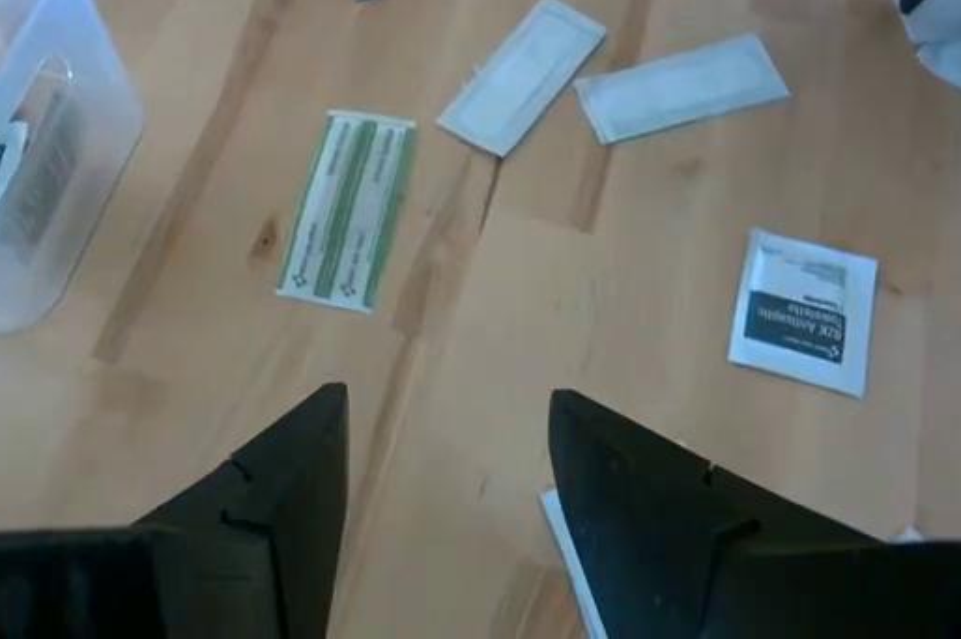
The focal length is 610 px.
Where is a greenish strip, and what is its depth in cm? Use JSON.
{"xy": [352, 180], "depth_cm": 25.7}
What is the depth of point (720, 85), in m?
0.268
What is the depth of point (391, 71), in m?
0.275
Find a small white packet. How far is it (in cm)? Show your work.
Location: (804, 292)
Opposite edges: (740, 296), (870, 329)
Size in the image = √((870 − 740)² + (329 − 296)²) = 134 px
True size ≈ 5.0 cm
Distance from the camera = focal length × true size ÷ size in the image = 610 × 5.0 ÷ 134 = 22.8 cm
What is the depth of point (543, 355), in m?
0.231
